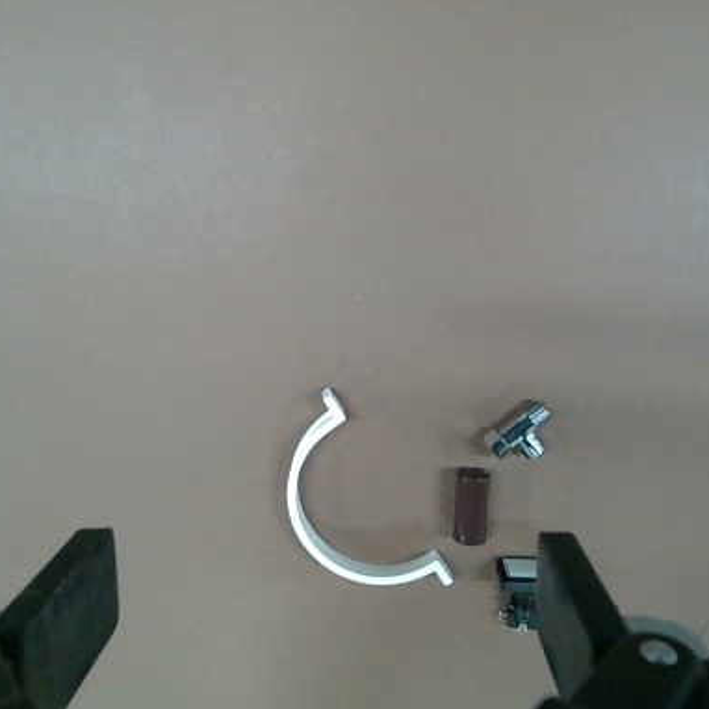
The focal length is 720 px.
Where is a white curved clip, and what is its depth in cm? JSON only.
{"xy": [296, 509], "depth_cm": 61.6}
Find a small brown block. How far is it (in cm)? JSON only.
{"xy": [470, 503], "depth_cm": 61.9}
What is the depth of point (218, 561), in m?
0.638
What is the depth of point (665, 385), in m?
0.630
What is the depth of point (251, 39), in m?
0.592
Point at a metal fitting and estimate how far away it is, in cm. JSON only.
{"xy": [522, 433], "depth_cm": 61.3}
